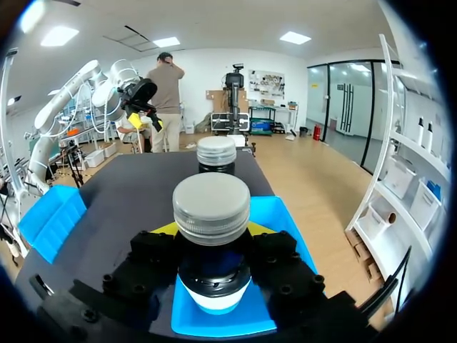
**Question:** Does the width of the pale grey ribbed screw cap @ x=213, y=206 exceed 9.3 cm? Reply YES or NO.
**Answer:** NO.

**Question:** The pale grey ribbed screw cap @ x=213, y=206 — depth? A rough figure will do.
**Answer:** 7 cm.

